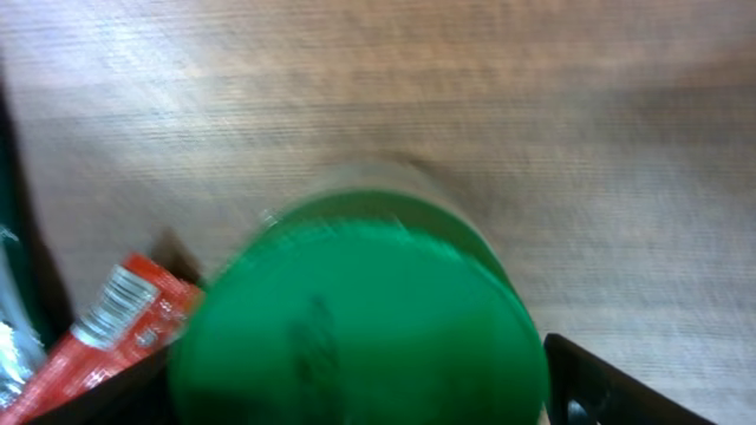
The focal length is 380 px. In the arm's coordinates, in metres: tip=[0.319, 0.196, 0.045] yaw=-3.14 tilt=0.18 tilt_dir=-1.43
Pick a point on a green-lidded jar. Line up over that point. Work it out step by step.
Green-lidded jar: at (360, 325)
Spot straight below the gripper: (373, 352)
Error right in the image ≈ -0.001 m
Error up in the image ≈ 0.022 m
Image right, in the arm's axes = (cos(yaw), sin(yaw)) = (cos(-3.14), sin(-3.14)) = (-1.000, -0.002)
Image up, in the arm's axes = (-sin(yaw), cos(yaw)) = (0.002, -1.000)
Move = error right × image right + error up × image up = -0.001 × (-1.000, -0.002) + 0.022 × (0.002, -1.000) = (0.001, -0.022) m
Target = tip + move = (0.319, 0.196) + (0.001, -0.022) = (0.320, 0.174) m
Distance to move = √(0.001² + (-0.022)²) = 0.022 m
Already lined up (within 0.02 m)? 0.022 ≥ 0.02, so no
